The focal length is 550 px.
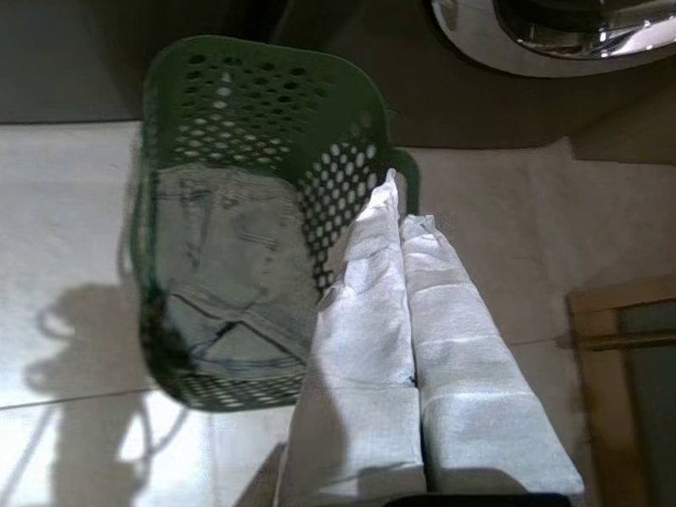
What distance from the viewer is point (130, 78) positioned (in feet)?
2.220

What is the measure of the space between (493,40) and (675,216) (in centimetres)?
82.5

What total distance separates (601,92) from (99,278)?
0.784 m

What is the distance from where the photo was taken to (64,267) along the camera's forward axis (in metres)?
0.724

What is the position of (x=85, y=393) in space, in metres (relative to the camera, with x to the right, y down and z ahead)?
(-0.324, 0.179, 0.703)

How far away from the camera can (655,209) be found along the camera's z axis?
3.853ft

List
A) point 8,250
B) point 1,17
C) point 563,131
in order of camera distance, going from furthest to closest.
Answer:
point 563,131
point 8,250
point 1,17

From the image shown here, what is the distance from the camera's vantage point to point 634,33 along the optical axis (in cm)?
65.3

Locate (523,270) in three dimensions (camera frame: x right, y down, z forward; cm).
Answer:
(34.0, 3.0, 100.4)

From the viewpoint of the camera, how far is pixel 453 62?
69.2cm

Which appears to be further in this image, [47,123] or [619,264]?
[619,264]

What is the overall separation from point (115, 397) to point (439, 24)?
605mm

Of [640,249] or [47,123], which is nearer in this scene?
[47,123]

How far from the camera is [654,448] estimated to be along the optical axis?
2.866 feet

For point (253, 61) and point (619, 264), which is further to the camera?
point (619, 264)

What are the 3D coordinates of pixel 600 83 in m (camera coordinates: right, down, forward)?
(0.385, -0.250, 0.795)

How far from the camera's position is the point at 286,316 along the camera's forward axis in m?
0.673

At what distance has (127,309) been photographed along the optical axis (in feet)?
2.462

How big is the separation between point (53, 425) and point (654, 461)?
89.6cm

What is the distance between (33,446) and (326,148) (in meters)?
0.521

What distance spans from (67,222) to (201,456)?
0.362 metres

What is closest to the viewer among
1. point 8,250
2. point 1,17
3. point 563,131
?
point 1,17

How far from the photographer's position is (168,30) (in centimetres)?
60.0
